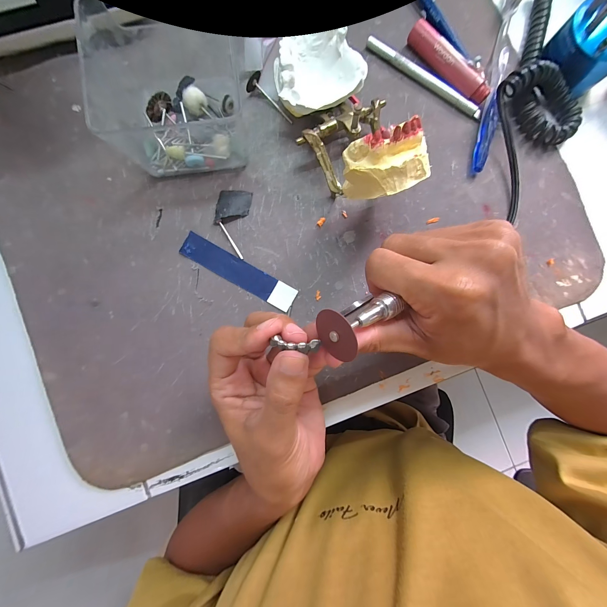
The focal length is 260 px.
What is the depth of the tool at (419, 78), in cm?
23.0
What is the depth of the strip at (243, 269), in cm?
21.7
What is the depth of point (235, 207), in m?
0.21
